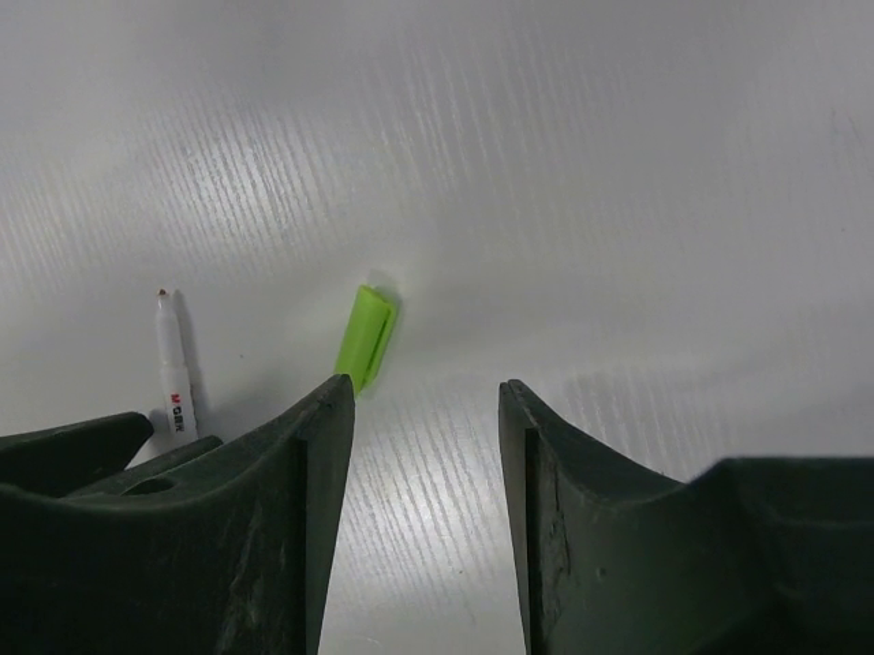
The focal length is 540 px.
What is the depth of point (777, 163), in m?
0.157
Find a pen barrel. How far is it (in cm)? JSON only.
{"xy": [174, 375], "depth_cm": 20.9}
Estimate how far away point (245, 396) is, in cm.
20.9
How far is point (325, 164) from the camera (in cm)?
18.6
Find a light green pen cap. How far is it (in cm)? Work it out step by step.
Position in the image: (374, 310)
Edges: (344, 334), (385, 347)
Apparent span = √((385 - 344)² + (347 - 334)²) = 43 px
Physical span ≈ 1.5 cm
Distance = focal length · physical span / apparent span = 540 · 1.5 / 43 = 18.8 cm
